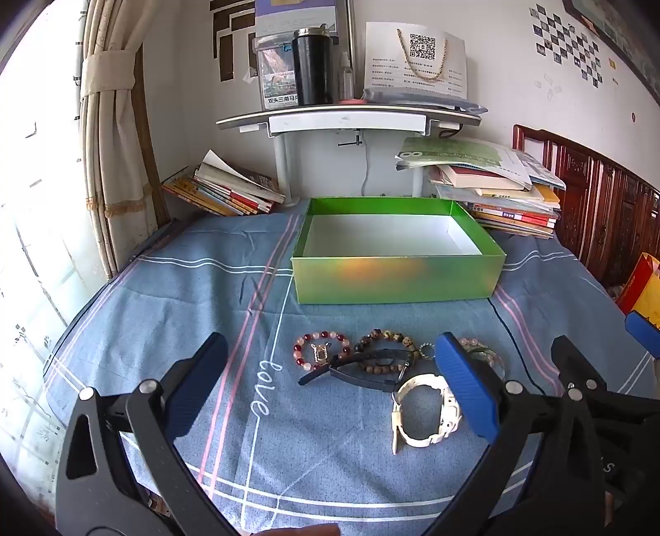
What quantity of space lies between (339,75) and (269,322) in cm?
47.5

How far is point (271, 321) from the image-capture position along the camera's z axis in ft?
0.999

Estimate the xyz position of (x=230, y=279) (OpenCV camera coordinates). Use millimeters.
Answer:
(-157, 28, 382)

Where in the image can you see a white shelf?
(346, 117)

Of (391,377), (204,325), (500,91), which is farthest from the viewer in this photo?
(500,91)

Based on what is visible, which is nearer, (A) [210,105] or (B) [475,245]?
(B) [475,245]

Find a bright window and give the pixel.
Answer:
(24, 206)

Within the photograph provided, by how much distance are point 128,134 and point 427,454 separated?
0.708 m

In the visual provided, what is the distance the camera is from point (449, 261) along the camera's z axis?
0.908ft

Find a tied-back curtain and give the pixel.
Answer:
[111, 123]

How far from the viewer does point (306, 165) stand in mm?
659

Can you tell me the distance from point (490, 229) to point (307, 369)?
1.505ft

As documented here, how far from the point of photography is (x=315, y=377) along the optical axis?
23.2 cm

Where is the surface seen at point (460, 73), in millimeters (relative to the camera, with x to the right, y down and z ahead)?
(294, -424, 396)

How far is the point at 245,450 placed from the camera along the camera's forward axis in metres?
0.168

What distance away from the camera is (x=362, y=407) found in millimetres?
205

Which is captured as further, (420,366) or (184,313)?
(184,313)

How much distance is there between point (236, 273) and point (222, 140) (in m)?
0.453

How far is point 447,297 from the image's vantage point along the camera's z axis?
30.9 cm

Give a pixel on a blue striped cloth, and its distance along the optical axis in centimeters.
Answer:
[186,297], 34.6 centimeters

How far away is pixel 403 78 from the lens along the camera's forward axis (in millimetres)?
415
